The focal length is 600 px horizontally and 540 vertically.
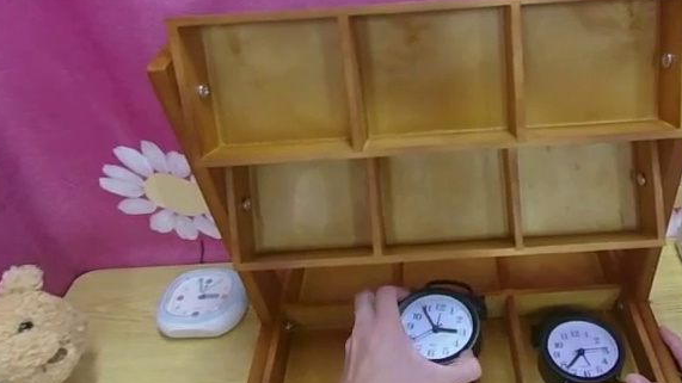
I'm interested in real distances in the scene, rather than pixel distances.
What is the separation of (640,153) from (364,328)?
31.2cm

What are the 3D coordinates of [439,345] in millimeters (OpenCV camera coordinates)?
(93, 159, 571)

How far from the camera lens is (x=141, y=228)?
828 millimetres

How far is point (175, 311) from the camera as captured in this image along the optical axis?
29.71 inches

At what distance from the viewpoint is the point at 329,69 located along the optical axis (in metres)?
0.496

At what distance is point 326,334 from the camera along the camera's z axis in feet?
2.359

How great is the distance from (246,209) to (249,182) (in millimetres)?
35

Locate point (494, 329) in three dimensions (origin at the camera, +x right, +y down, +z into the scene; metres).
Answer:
(0.176, 0.174, 0.686)

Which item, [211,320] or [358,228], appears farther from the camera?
[211,320]

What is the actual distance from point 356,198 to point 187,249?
33.8 centimetres

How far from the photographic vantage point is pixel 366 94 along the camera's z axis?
0.507 meters

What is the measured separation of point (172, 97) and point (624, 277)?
50.0 centimetres

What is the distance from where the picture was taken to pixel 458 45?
0.478 meters

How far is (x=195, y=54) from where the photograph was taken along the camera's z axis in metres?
0.498

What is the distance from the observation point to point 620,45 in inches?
18.18

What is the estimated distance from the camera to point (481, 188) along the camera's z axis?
1.886ft

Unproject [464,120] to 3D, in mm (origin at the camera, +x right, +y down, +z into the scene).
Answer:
(106, -69, 508)

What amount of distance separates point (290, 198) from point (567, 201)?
273mm

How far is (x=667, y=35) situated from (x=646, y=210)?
0.190 metres
